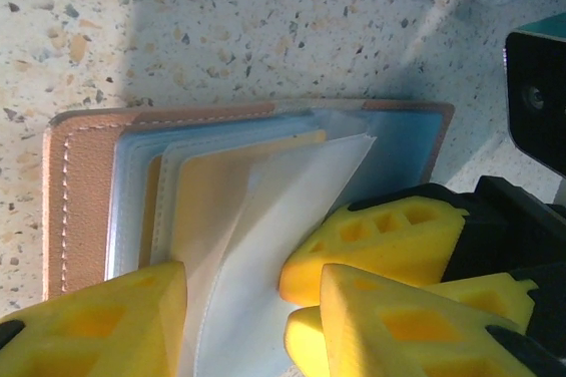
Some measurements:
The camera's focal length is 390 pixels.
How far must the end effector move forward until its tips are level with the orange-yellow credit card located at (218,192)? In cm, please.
1.1 centimetres
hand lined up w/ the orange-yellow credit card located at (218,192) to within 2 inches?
Yes
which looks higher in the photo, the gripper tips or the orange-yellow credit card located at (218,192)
The orange-yellow credit card located at (218,192)
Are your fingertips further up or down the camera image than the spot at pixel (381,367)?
Up
